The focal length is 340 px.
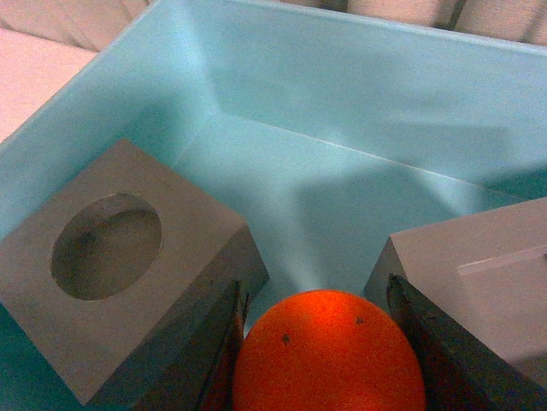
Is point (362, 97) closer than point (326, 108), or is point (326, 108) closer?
point (362, 97)

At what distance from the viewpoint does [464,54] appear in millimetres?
174

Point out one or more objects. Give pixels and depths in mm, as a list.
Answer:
- orange cylinder (330, 354): 76 mm

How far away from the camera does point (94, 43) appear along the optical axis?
1.151 ft

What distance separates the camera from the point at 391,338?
0.262 ft

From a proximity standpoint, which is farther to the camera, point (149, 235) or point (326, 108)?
point (326, 108)

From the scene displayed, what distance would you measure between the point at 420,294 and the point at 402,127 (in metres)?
0.166

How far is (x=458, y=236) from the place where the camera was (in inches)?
5.43

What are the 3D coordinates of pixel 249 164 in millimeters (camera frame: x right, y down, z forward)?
(-19, -35, 267)

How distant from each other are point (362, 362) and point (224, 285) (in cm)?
9.7

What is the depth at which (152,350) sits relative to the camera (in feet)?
0.436

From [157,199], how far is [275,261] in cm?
9.5

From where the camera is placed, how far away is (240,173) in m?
0.264

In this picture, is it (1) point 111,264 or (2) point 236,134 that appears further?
(2) point 236,134

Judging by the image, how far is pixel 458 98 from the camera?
19.3 centimetres

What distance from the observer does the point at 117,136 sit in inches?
8.36

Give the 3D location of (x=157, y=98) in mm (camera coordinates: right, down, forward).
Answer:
(-80, -77, 234)

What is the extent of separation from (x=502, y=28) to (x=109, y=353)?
24.2 cm
